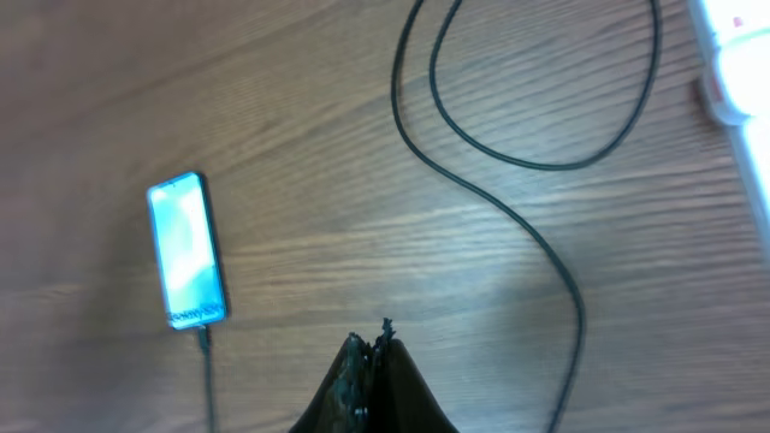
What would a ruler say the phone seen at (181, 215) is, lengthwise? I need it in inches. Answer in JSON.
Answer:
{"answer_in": 6.3}
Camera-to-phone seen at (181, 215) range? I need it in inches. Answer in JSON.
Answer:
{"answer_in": 16.3}
